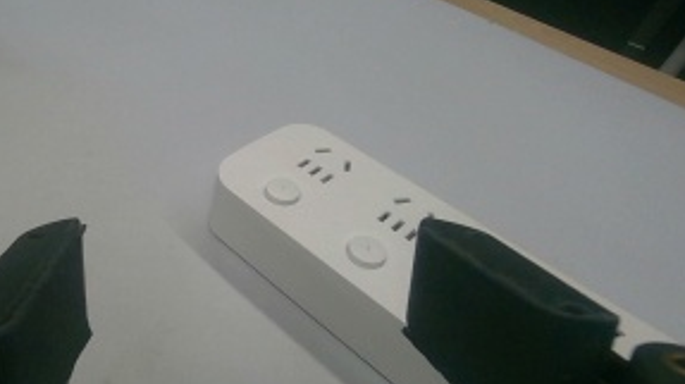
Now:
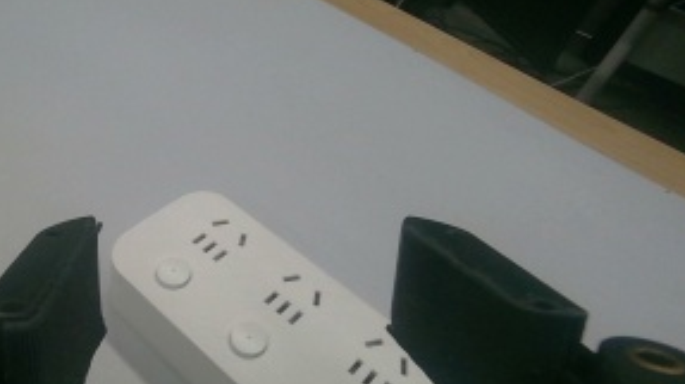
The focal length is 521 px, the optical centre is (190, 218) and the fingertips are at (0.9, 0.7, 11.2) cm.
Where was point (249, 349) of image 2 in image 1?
[369, 259]
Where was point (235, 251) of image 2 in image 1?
[341, 175]
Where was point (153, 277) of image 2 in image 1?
[263, 194]
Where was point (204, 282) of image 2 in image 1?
[313, 200]
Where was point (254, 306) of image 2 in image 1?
[368, 223]
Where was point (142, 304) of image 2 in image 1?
[253, 217]
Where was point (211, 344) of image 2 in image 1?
[329, 254]
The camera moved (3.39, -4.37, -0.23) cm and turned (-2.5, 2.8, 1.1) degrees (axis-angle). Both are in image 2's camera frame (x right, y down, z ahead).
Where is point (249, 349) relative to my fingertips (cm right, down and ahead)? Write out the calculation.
In image 1: (369, 259)
Lens distortion: small
Without the rotation = (369, 259) rotated by (2.5, -2.8, -1.1) degrees = (341, 233)
Disparity in y = 233 − 349 = -116 px
Pixels from centre = 233 − 218 = 15 px
Depth = (focal length × move down − pixels from centre × move ahead) ÷ disparity = (521 × (-4.37) − 15 × (-0.23)) ÷ (-116) = (-2276.77 − (-3.45)) ÷ (-116) = -2273.32 ÷ (-116) = 19.6 cm
Right of the camera = (x − centre x) × depth ÷ focal length = (249 − 190) × 19.6 ÷ 521 = 2.2 cm
Down from the camera = (y − centre y) × depth ÷ focal length = (349 − 218) × 19.6 ÷ 521 = 4.9 cm
Offset = (right, down, depth) − fingertips = (2.2, 4.9, 19.6) − (0.9, 0.7, 11.2) = (1.3, 4.2, 8.4) cm
Between the fingers? no
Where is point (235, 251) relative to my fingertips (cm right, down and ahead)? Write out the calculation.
In image 1: (341, 175)
Lens distortion: small
Without the rotation = (341, 175) rotated by (2.5, -2.8, -1.1) degrees = (313, 150)
Disparity in y = 150 − 251 = -101 px
Pixels from centre = 150 − 218 = -68 px
Depth = (focal length × move down − pixels from centre × move ahead) ÷ disparity = (521 × (-4.37) − (-68) × (-0.23)) ÷ (-101) = (-2276.77 − 15.64) ÷ (-101) = -2292.41 ÷ (-101) = 22.7 cm
Right of the camera = (x − centre x) × depth ÷ focal length = (235 − 190) × 22.7 ÷ 521 = 2.0 cm
Down from the camera = (y − centre y) × depth ÷ focal length = (251 − 218) × 22.7 ÷ 521 = 1.4 cm
Offset = (right, down, depth) − fingertips = (2.0, 1.4, 22.7) − (0.9, 0.7, 11.2) = (1.1, 0.7, 11.5) cm
Between the fingers? no
